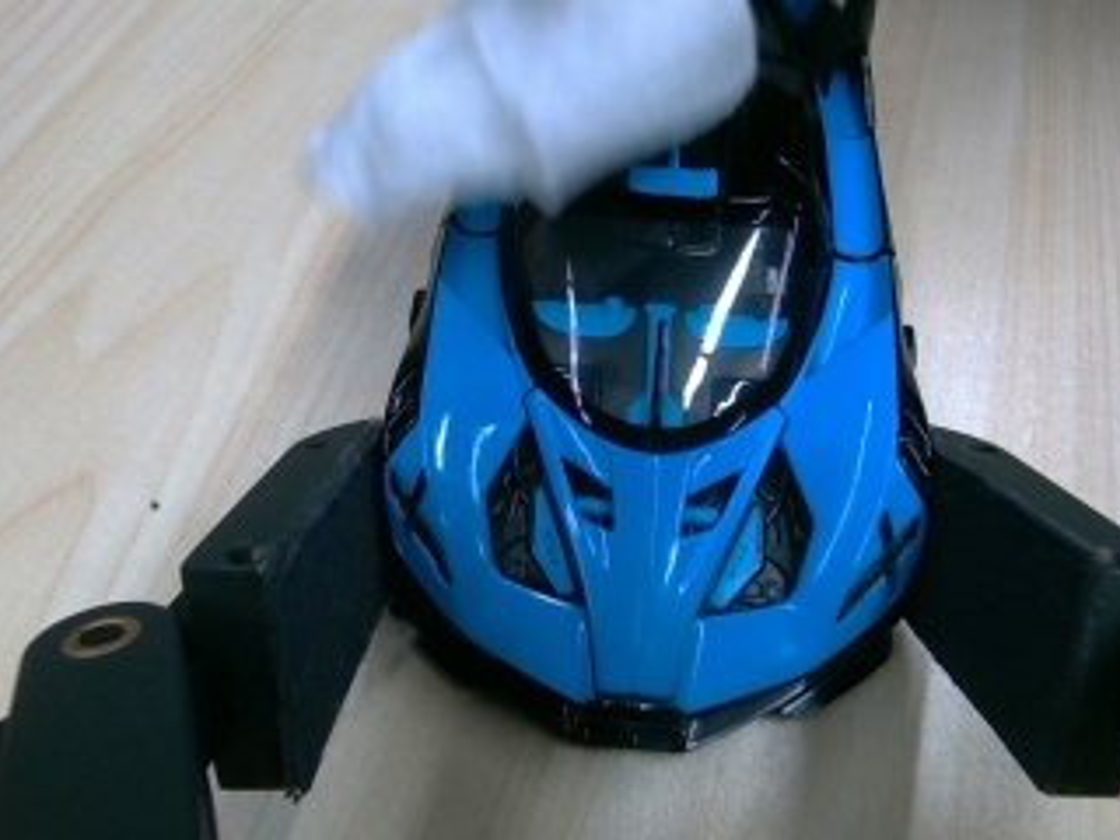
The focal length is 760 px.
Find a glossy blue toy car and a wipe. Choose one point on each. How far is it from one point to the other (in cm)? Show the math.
Glossy blue toy car: pixel (659, 446), depth ≈ 7.7 cm
Wipe: pixel (537, 92), depth ≈ 7.5 cm
Difference across the image ≈ 3.7 cm
Depth difference = 7.7 − 7.5 = 0.2 cm
Straight-line distance = √(difference across the image² + depth difference²) = √(3.7² + 0.2²) = 3.7 cm
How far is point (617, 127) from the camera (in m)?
0.077
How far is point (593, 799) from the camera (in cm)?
9.4
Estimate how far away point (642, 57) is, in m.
0.074
